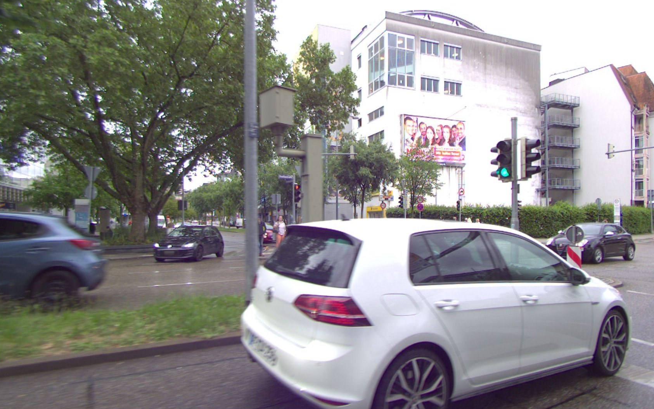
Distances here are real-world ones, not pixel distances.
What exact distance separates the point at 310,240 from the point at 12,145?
106 ft

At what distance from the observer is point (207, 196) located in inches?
2458

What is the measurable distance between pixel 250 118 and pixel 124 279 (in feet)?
11.1

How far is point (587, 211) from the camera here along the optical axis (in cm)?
3719

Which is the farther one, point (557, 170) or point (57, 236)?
point (557, 170)

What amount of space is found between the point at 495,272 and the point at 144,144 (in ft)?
77.8

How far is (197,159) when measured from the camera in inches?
1207

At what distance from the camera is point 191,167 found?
116 feet

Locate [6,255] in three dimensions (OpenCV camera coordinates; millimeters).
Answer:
(-4624, 705, 5426)

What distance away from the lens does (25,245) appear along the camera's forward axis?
5.60 m

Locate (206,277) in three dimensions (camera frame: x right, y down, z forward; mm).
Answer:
(-3083, 1785, 9691)

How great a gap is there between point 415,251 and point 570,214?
37.9 metres

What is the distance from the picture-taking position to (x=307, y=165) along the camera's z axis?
19.6 ft

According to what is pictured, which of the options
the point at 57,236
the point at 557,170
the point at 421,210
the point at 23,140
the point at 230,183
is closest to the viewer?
the point at 57,236

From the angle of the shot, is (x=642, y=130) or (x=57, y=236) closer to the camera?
(x=57, y=236)

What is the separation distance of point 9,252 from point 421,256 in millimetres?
5963

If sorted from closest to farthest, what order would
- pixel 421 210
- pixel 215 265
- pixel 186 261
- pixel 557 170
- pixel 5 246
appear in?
pixel 5 246
pixel 215 265
pixel 186 261
pixel 421 210
pixel 557 170

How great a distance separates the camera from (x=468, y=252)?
297cm

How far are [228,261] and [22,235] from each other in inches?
344

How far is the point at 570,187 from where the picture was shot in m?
56.9

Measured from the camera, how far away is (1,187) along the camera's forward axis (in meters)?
45.7

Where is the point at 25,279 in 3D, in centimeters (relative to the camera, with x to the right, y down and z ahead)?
(-442, 106, 551)

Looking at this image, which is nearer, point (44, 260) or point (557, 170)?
point (44, 260)
